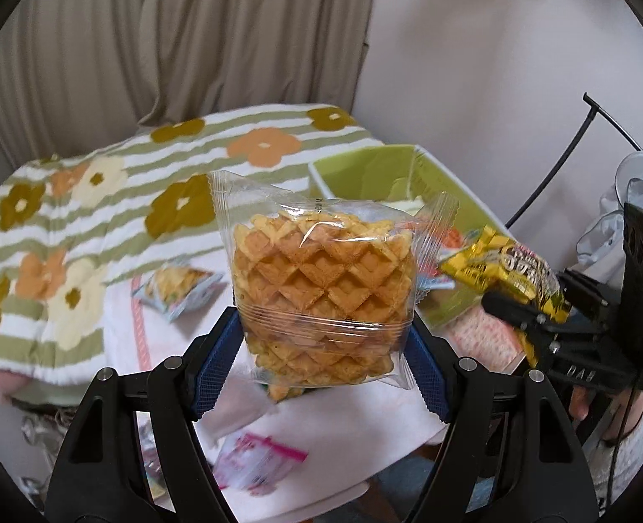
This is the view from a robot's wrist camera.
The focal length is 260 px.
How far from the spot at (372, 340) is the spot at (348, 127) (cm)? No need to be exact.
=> 117 centimetres
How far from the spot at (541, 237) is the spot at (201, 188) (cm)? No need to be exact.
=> 115 centimetres
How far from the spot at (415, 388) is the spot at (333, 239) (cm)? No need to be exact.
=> 33 centimetres
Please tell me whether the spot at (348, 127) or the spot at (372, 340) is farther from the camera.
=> The spot at (348, 127)
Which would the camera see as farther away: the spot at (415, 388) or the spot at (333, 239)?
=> The spot at (415, 388)
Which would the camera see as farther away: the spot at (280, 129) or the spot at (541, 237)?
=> The spot at (280, 129)
